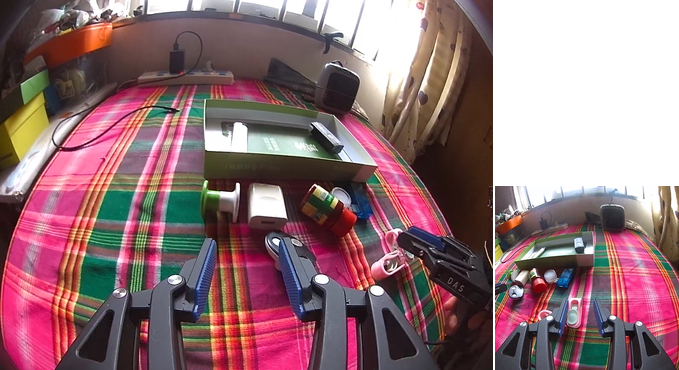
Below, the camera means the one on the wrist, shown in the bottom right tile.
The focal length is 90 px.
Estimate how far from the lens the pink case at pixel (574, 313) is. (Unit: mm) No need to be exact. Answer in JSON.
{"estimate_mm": 118}
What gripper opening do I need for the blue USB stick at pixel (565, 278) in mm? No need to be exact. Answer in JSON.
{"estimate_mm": 25}
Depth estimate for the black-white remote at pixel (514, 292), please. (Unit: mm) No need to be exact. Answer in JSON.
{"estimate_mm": 167}
